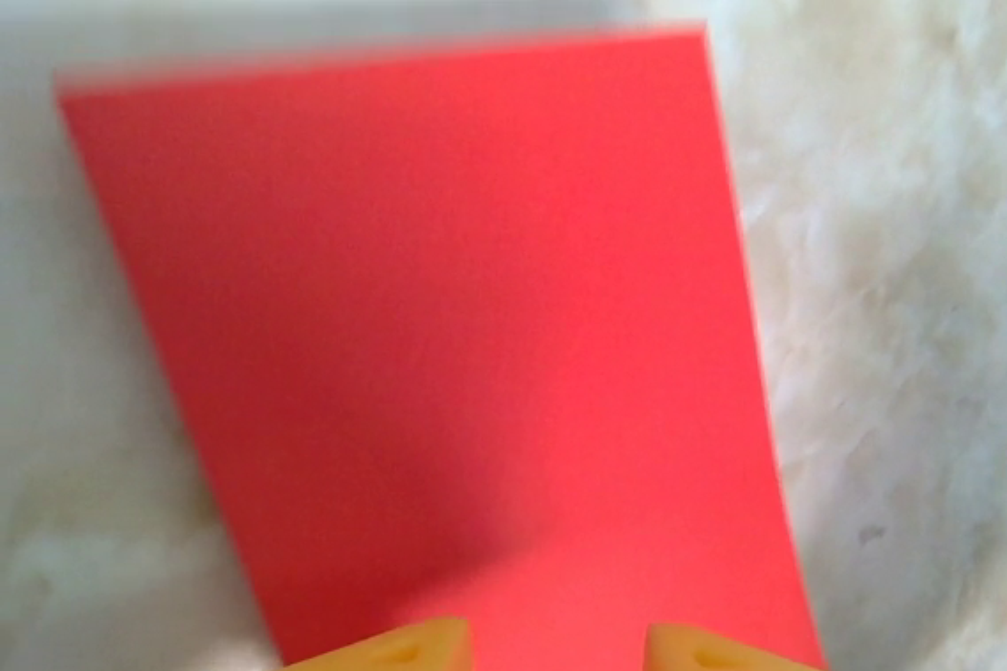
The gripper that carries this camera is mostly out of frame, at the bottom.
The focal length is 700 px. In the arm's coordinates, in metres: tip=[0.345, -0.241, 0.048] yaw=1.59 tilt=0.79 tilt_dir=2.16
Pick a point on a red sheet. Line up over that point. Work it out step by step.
Red sheet: at (462, 323)
Going straight down, the gripper lands at: (460, 602)
Gap right in the image ≈ 0.000 m
Gap up in the image ≈ 0.045 m
Image right, in the arm's axes = (cos(yaw), sin(yaw)) = (cos(1.59), sin(1.59)) = (-0.019, 1.000)
Image up, in the arm's axes = (-sin(yaw), cos(yaw)) = (-1.000, -0.019)
Move = gap right * image right + gap up * image up = 0.000 * (-0.019, 1.000) + 0.045 * (-1.000, -0.019) = (-0.045, -0.001) m
Goal = tip + move = (0.345, -0.241) + (-0.045, -0.001) = (0.300, -0.242) m
Distance to move = sqrt((-0.045)^2 + (-0.001)^2) = 0.045 m
Lined up already (within 0.02 m)? 0.045 >= 0.02, so no
